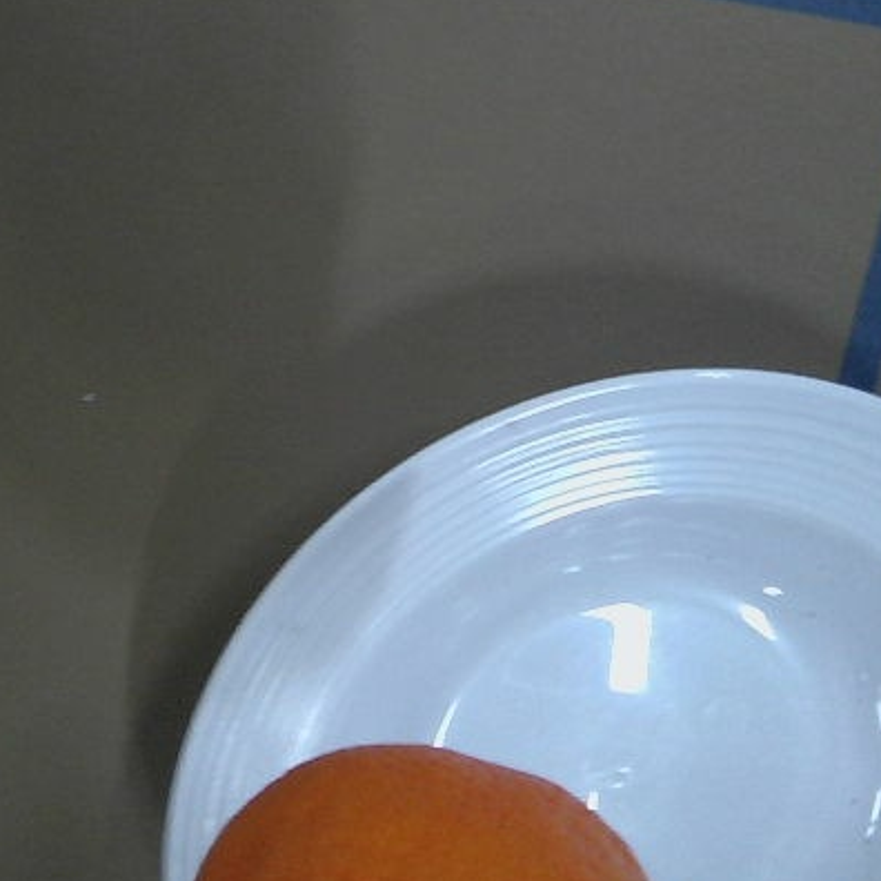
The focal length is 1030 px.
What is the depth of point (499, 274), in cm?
24.1
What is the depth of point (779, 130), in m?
0.239
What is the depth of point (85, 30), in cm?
22.6
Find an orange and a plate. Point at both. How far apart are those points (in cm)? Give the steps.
Orange: pixel (372, 828), depth ≈ 13.8 cm
Plate: pixel (733, 601), depth ≈ 24.9 cm
Difference across the image ≈ 9.1 cm
Depth difference = 24.9 - 13.8 = 11.1 cm
Distance = √(difference across the image² + depth difference²) = √(9.1² + 11.1²) = 14.4 cm
